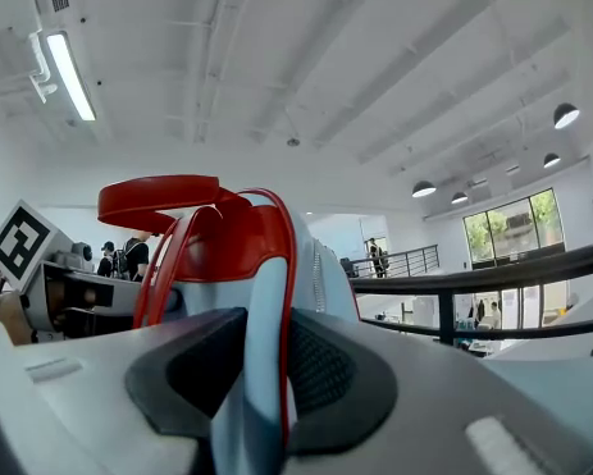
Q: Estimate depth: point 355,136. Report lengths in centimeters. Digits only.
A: 425.0
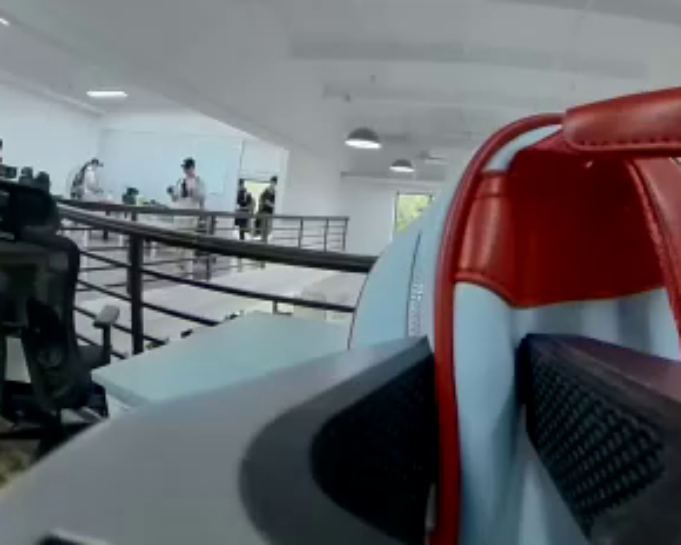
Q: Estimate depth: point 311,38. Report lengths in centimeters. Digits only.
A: 513.5
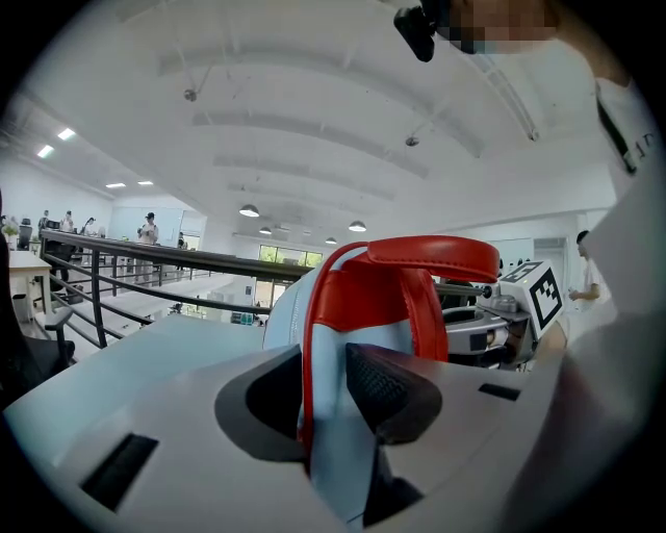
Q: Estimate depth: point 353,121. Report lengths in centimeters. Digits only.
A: 241.6
